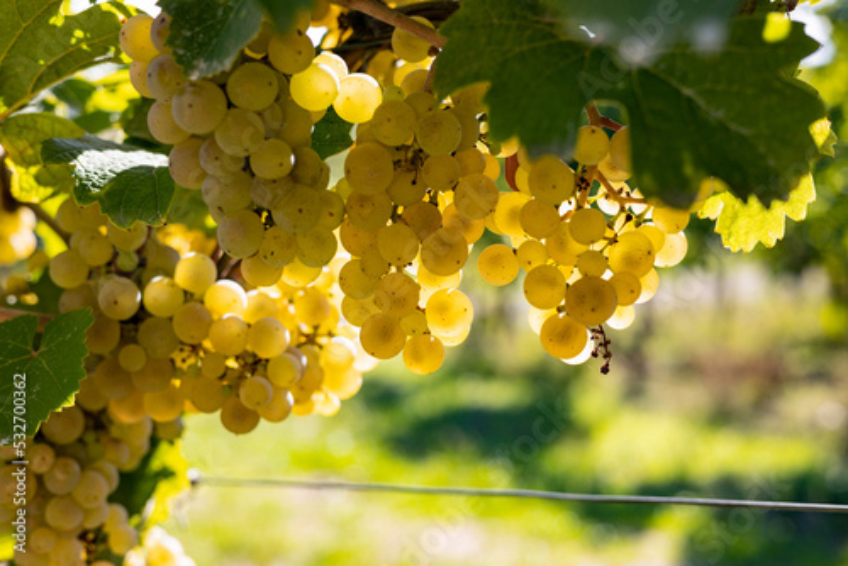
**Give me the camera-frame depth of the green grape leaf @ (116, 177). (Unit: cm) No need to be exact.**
38 centimetres

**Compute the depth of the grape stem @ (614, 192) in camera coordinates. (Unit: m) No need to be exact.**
0.37 metres

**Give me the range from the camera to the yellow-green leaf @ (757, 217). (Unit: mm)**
395 millimetres

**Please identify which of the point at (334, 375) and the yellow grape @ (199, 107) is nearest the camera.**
the yellow grape @ (199, 107)

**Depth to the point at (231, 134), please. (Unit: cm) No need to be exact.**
34 centimetres

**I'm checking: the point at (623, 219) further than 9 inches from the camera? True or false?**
true

